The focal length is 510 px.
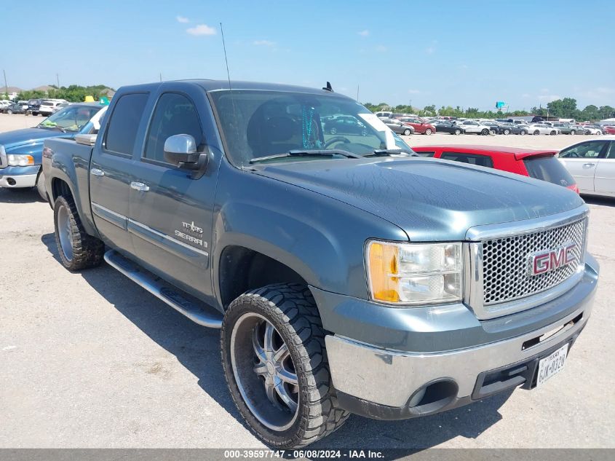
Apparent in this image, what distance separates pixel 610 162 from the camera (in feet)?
34.7

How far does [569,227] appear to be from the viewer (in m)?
2.70

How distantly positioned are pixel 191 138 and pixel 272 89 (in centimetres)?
95

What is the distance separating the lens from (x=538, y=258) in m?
2.47

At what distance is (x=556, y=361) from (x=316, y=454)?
1342 mm

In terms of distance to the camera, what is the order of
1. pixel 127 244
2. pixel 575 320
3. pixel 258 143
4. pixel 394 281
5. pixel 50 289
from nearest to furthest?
pixel 394 281 < pixel 575 320 < pixel 258 143 < pixel 127 244 < pixel 50 289

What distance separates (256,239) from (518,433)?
1.89 meters

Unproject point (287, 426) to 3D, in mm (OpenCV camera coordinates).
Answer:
(-105, 1010, 2639)

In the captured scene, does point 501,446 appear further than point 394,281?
Yes

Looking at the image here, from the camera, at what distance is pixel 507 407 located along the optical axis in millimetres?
3244

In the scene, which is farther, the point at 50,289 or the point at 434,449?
the point at 50,289

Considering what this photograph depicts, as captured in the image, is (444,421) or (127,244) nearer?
(444,421)

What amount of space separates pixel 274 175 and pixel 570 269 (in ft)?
5.61

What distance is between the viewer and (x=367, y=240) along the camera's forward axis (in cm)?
222

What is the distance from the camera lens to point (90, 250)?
5.51m

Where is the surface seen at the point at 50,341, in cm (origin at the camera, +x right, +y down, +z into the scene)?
(-202, 87, 402)

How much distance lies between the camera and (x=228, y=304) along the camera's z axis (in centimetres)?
316

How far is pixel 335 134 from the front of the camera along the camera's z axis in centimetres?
375

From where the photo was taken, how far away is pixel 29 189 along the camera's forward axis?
1104cm

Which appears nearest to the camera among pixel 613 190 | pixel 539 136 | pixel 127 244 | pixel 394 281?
pixel 394 281

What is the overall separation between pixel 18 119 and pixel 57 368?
44443 millimetres

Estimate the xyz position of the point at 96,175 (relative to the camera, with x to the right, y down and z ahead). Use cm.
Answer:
(-190, -49, 460)

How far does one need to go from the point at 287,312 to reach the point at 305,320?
0.10 metres
